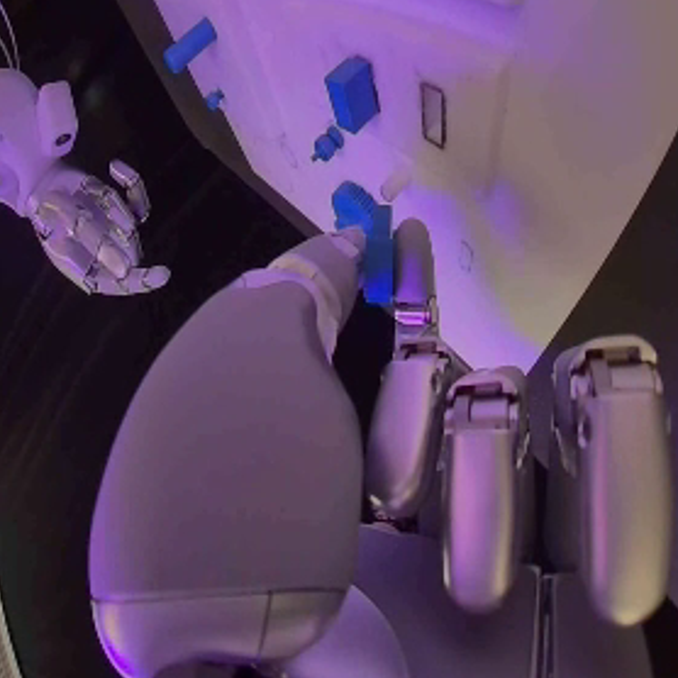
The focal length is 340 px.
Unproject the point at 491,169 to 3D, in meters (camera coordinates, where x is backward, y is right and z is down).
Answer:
(-0.112, 0.059, -0.053)

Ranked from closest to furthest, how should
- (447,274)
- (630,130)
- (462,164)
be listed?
(630,130)
(462,164)
(447,274)

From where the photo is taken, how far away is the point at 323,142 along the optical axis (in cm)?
18.8

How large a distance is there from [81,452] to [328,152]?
1.047 m

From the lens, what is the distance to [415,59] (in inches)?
3.93

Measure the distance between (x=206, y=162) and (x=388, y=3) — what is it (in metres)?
1.049

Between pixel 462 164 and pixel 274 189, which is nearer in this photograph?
pixel 462 164

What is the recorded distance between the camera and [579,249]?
4.19 inches

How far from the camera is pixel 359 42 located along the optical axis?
114 mm

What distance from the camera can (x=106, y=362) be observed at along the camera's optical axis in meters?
0.855

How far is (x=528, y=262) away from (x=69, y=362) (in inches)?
49.34

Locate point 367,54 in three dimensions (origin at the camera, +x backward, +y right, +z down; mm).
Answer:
(-115, 10, -94)

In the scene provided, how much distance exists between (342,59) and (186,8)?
17.7 cm

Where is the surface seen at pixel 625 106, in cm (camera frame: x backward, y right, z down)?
(-5.9, 7.8, -5.2)

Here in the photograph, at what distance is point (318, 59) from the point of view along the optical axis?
0.468 ft

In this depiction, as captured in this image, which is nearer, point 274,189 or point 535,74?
point 535,74

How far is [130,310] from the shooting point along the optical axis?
2.887ft

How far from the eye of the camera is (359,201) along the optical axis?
21.2 cm

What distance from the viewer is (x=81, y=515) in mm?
744

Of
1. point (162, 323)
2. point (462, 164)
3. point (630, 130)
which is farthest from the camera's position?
point (162, 323)

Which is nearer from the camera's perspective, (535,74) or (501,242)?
(535,74)

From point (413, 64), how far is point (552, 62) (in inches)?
1.99

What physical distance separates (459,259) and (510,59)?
0.348 ft
